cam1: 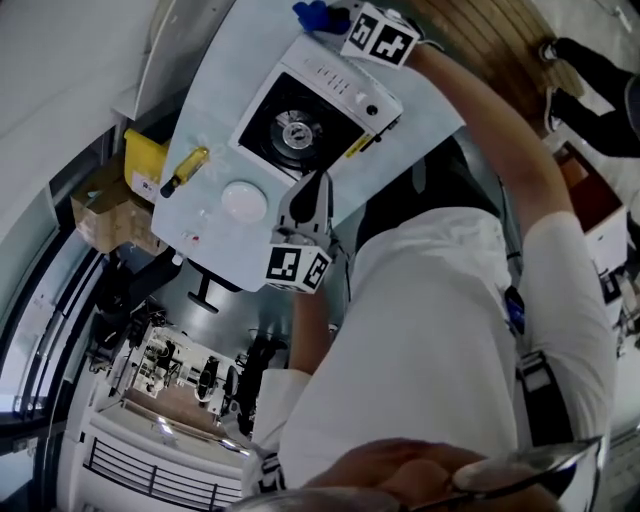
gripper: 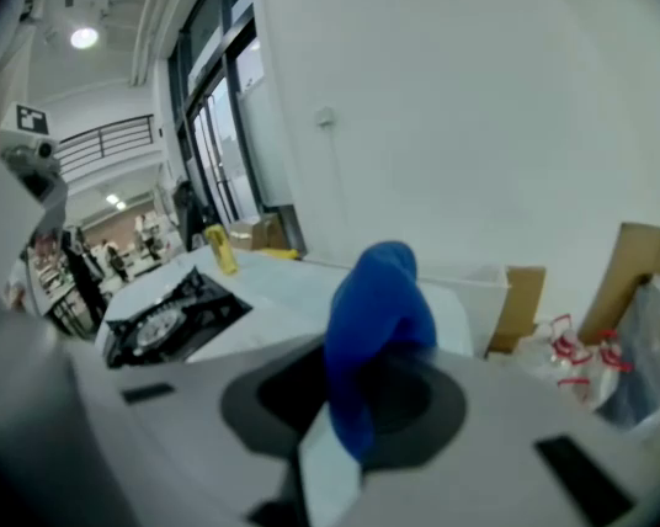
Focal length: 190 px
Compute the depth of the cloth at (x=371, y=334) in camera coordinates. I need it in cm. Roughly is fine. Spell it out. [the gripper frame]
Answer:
eight centimetres
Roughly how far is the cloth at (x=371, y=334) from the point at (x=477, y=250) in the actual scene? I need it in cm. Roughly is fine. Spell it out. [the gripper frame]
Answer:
eighty-five centimetres
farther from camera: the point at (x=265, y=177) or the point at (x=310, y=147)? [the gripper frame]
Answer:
the point at (x=265, y=177)
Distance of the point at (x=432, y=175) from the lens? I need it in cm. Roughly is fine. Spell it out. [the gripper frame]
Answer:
sixty-three centimetres
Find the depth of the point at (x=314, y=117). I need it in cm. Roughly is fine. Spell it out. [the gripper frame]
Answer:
eighty centimetres
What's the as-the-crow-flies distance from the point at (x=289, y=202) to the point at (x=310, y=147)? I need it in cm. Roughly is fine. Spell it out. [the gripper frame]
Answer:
ninety-two centimetres
